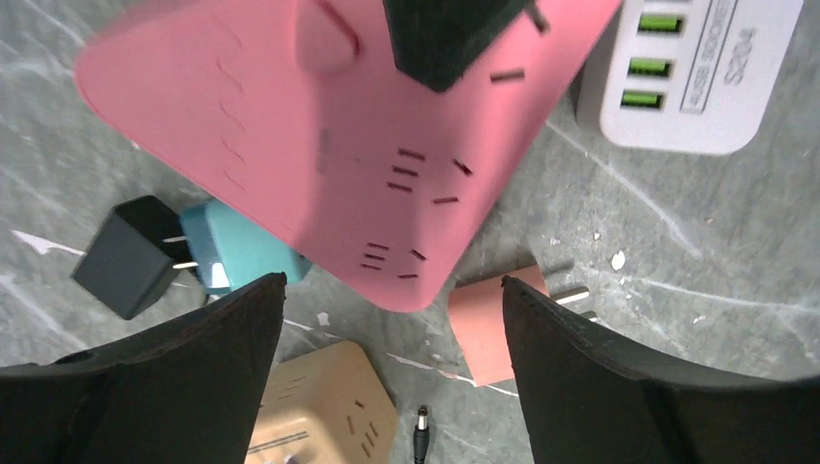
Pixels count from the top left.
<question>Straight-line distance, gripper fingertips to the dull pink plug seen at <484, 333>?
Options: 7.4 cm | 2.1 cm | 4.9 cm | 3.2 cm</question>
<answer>4.9 cm</answer>
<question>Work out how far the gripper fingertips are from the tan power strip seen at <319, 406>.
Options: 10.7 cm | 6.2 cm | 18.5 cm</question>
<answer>6.2 cm</answer>
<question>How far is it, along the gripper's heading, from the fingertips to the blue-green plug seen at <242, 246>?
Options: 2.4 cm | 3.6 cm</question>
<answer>2.4 cm</answer>
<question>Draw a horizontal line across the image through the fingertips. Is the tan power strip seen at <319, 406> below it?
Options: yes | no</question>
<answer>yes</answer>
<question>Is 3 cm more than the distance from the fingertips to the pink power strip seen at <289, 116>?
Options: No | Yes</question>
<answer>No</answer>
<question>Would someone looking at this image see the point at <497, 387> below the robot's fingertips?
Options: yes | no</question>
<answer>yes</answer>
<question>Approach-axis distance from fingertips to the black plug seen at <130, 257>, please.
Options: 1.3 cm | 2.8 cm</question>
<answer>2.8 cm</answer>
